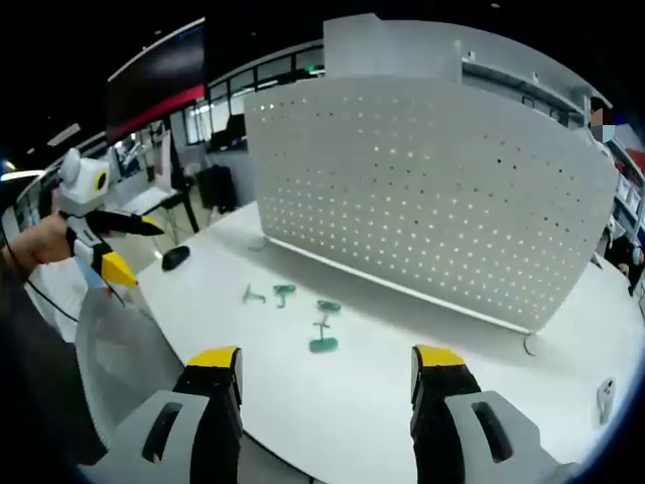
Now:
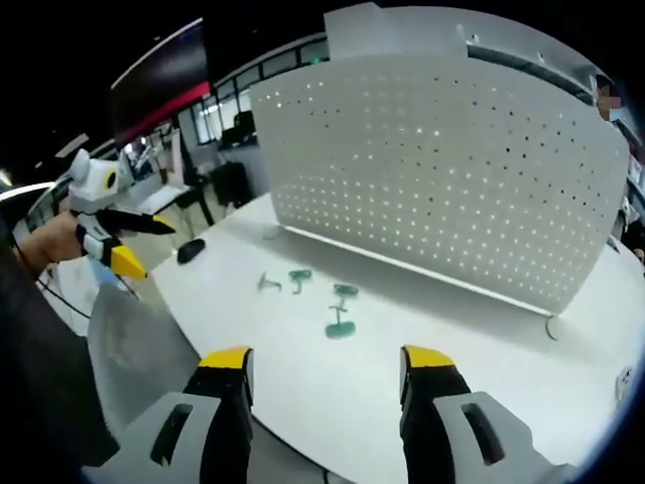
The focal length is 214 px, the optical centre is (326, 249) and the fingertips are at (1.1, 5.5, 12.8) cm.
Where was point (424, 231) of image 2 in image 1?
[407, 251]
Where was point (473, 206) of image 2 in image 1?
[456, 229]
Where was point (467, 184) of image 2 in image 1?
[452, 208]
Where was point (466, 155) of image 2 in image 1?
[453, 181]
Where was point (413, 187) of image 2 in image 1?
[399, 209]
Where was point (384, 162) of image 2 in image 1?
[372, 183]
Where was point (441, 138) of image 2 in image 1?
[430, 163]
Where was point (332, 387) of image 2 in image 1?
[316, 400]
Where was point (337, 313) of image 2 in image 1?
[321, 329]
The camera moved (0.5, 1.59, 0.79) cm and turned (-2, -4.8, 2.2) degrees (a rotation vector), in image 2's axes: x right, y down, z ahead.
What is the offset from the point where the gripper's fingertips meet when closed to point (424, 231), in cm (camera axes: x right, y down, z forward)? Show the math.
In image 1: (407, 251)
Lens distortion: small
Corrected for the turn = (407, 251) rotated by (2, 4.8, -2.2) degrees = (428, 240)
Shift in y = 240 - 231 = 9 px, too small to triangulate
Depth by eye ≈ 33.0 cm
Right of the camera ≈ 16.4 cm
Down from the camera ≈ -3.1 cm
Offset = (right, down, depth) - fingertips = (16.4, -3.1, 33.0) - (1.1, 5.5, 12.8) = (15.3, -8.6, 20.2) cm
Between the fingers? no
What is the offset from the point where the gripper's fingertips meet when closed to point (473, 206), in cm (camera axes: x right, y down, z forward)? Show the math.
In image 1: (456, 229)
Lens distortion: too large to triangulate
Depth by eye ≈ 25.4 cm
Right of the camera ≈ 21.3 cm
Down from the camera ≈ -6.3 cm
Offset = (right, down, depth) - fingertips = (21.3, -6.3, 25.4) - (1.1, 5.5, 12.8) = (20.2, -11.8, 12.6) cm
Between the fingers? no
